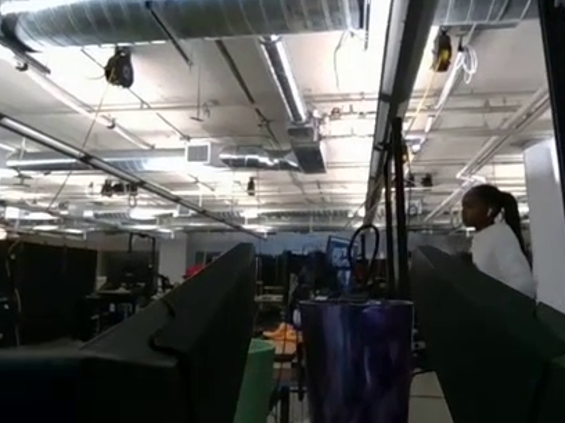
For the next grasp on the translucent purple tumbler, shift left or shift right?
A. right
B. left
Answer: A.
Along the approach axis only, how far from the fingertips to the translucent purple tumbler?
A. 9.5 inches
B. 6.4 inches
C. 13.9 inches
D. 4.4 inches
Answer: B.
